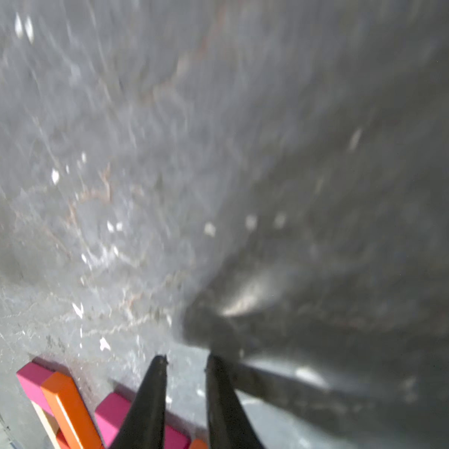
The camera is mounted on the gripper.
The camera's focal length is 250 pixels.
For the TCP to aim directly at the smooth orange brick at (58, 388), the required in-plane correction is 100mm to the left and 102mm down.
The smooth orange brick at (58, 388) is at a depth of 191mm.
